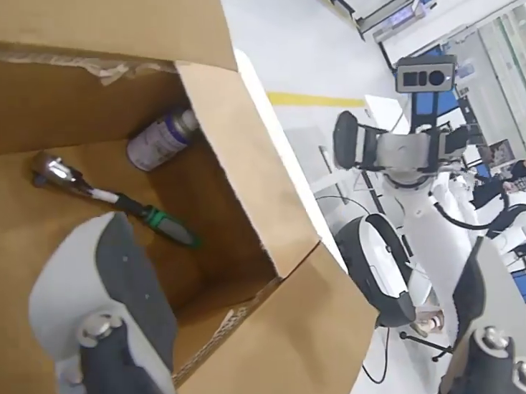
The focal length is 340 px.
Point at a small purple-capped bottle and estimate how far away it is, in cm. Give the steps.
Pixel: (163, 137)
Edges: (151, 123), (176, 154)
Span in the image = sqrt((176 - 151)**2 + (154 - 123)**2) = 40 px
Real span ~ 4.3 cm
Distance = focal length * real span / span in the image = 340 * 4.3 / 40 = 36.5 cm
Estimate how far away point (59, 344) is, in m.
0.07
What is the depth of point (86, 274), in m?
0.08
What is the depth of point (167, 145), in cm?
39.1
